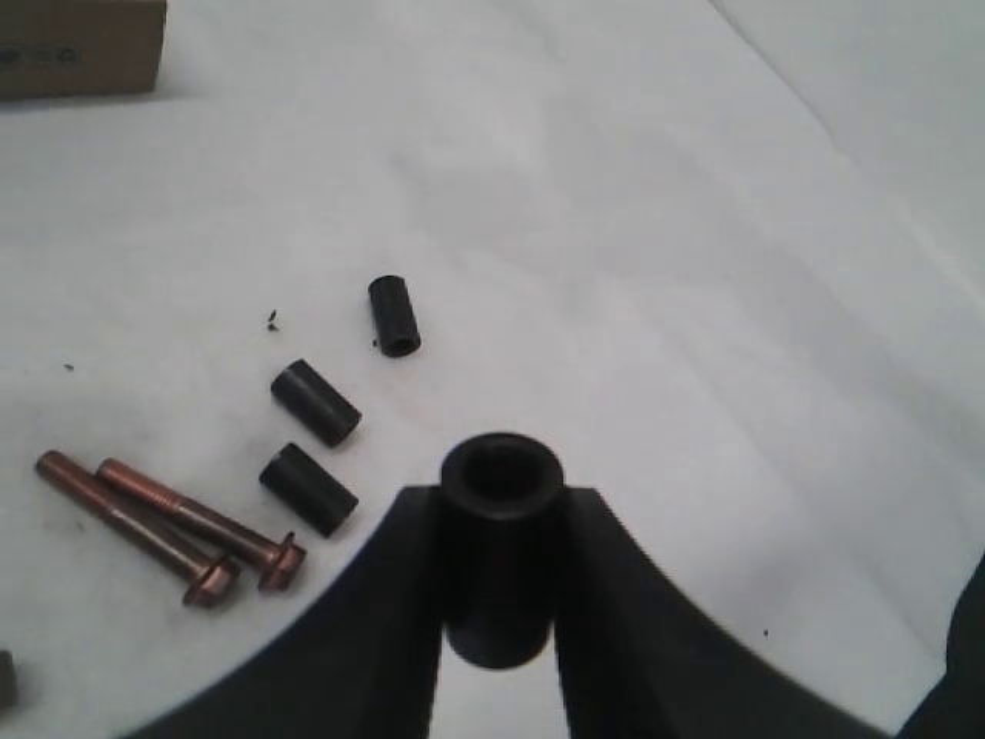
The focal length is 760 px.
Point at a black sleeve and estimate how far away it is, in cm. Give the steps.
Location: (500, 579)
Endpoints: (502, 433), (502, 668)
Apparent span = 668 - 433 = 235 px
Actual span ≈ 3.5 cm
Distance = focal length × actual span / apparent span = 760 × 3.5 / 235 = 11.3 cm
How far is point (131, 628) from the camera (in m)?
0.232
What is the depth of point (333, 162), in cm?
38.4
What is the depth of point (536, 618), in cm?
11.2
